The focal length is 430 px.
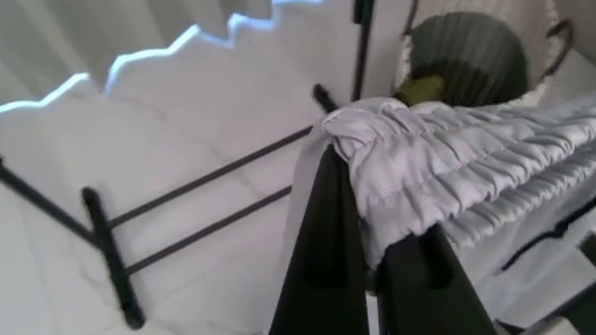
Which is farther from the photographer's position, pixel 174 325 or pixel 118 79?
pixel 118 79

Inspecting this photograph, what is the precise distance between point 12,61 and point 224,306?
892 millimetres

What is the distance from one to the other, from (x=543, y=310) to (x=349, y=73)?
87.4 centimetres

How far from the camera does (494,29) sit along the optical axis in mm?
1097

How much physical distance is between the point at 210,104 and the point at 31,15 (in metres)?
0.513

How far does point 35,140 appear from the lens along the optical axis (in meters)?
1.294

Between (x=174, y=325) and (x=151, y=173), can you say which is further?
(x=151, y=173)

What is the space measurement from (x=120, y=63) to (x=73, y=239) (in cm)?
58.5

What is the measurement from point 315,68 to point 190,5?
1.452 ft

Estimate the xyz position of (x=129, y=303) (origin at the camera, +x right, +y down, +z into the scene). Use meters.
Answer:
(-0.393, 0.320, 1.030)

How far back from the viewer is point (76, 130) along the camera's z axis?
1308 mm

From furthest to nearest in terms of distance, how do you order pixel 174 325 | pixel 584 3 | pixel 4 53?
pixel 584 3 > pixel 4 53 > pixel 174 325

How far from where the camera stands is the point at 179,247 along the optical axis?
112.2cm

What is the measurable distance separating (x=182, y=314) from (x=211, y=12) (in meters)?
0.909

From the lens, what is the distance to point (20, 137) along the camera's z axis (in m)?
1.299

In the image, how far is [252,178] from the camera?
3.998 feet

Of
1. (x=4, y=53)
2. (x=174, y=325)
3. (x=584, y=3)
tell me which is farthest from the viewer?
(x=584, y=3)

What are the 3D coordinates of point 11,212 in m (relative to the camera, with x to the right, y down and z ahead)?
(-0.764, 0.119, 1.185)

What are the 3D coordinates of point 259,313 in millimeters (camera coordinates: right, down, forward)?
(-89, 349, 1035)

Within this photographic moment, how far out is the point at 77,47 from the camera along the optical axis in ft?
4.073

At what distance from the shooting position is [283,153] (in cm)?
125.6

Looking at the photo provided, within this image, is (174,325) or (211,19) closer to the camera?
(174,325)

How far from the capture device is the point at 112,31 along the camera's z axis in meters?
1.320
